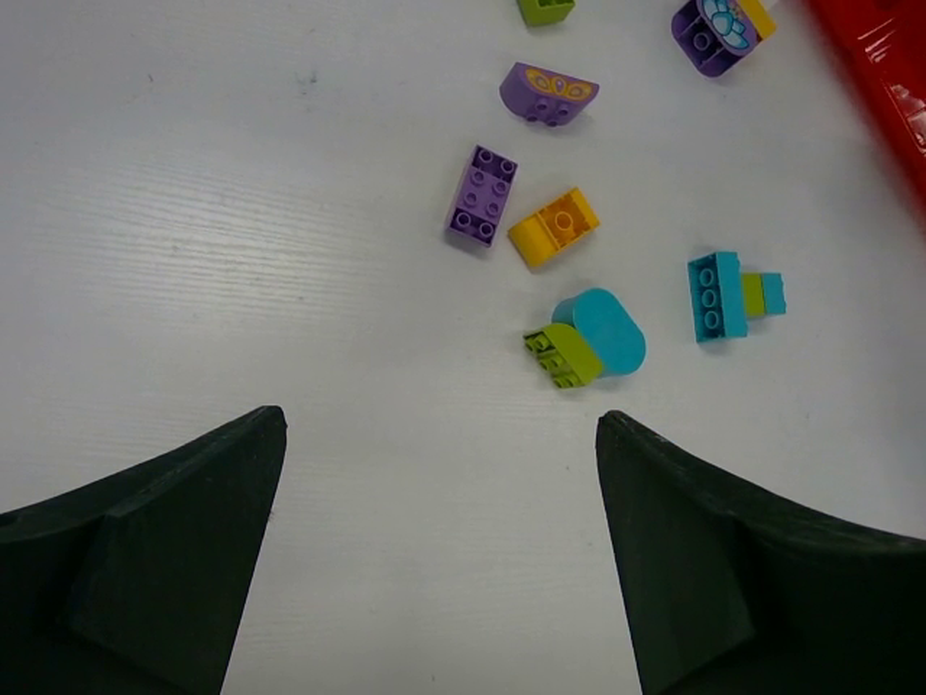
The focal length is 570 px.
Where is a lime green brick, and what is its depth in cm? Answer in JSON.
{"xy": [754, 296], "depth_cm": 41.0}
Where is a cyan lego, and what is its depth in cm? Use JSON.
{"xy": [596, 312], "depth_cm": 36.8}
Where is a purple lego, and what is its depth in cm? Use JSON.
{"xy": [536, 93], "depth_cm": 37.7}
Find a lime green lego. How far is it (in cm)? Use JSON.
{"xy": [557, 346], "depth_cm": 35.6}
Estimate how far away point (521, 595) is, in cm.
36.3
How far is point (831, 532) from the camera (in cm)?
7.1
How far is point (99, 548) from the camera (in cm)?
7.4
